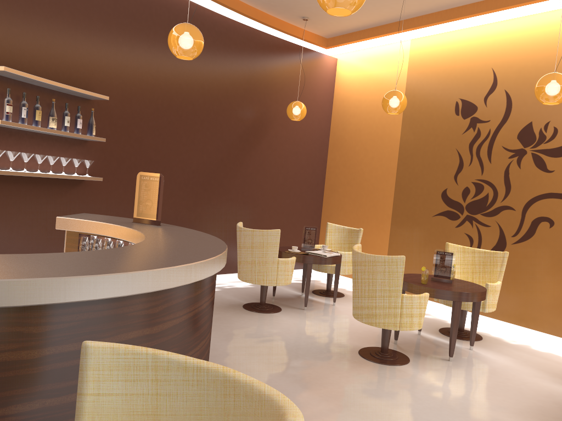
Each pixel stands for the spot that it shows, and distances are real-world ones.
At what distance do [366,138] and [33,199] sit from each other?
5.03 meters

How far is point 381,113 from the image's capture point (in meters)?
7.65

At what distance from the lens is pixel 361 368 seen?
13.8 feet

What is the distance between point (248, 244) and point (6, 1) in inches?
130

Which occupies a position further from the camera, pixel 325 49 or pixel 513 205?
pixel 325 49

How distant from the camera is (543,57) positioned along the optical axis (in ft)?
19.0

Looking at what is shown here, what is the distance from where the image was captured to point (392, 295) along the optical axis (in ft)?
13.8

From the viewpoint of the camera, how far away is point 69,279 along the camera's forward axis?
5.95 feet

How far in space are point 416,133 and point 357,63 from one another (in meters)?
1.79

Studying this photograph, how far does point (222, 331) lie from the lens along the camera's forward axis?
4864mm

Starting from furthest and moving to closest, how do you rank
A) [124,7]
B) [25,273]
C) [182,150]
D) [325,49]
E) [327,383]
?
[325,49] → [182,150] → [124,7] → [327,383] → [25,273]

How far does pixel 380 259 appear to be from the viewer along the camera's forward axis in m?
4.21

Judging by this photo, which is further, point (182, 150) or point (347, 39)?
point (347, 39)

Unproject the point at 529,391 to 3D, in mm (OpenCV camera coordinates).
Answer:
(2080, 1514, 4076)

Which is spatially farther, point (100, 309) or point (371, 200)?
point (371, 200)

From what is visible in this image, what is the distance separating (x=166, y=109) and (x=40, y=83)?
1888mm

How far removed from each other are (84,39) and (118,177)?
155cm

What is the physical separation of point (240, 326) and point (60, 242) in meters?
2.10

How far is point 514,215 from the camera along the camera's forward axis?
598cm

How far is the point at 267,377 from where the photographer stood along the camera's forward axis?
3.82 meters

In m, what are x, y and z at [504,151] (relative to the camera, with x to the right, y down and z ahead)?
(2.80, -0.75, 6.12)

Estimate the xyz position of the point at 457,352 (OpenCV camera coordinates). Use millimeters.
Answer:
(1799, 1442, 4946)

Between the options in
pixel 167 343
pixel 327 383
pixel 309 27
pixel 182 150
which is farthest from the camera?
pixel 309 27
